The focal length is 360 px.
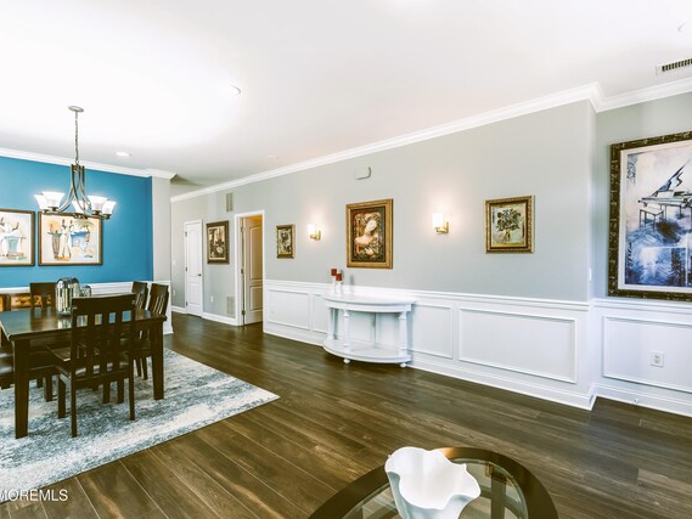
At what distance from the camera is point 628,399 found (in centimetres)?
331

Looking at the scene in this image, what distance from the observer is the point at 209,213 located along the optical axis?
722 centimetres

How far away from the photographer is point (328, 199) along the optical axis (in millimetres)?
5186

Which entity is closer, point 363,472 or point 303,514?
point 303,514

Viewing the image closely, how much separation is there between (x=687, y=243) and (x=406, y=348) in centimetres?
272

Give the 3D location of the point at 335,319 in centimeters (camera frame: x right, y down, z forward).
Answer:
(-16, 83, 499)

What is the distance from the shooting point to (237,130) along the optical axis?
4.04 meters

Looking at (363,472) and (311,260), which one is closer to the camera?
(363,472)

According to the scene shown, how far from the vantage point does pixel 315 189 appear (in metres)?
5.35

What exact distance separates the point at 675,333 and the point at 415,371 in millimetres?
2336

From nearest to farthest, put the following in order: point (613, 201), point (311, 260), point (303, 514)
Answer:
point (303, 514), point (613, 201), point (311, 260)

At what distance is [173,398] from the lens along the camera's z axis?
3.33 meters

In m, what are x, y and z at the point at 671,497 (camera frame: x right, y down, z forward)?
(1.82, 1.34, 2.07)

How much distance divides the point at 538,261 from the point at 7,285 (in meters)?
6.40

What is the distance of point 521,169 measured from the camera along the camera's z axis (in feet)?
11.5

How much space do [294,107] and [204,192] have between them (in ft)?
15.0

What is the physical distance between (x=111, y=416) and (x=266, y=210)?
3.83 metres

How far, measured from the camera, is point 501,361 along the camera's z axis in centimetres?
365

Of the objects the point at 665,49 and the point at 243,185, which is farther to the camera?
the point at 243,185

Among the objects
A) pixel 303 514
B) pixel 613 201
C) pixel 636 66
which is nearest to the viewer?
pixel 303 514

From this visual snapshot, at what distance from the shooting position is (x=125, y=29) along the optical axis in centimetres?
222

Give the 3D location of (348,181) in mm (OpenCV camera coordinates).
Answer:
(29, -1078, 4968)

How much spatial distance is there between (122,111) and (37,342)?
2.23m
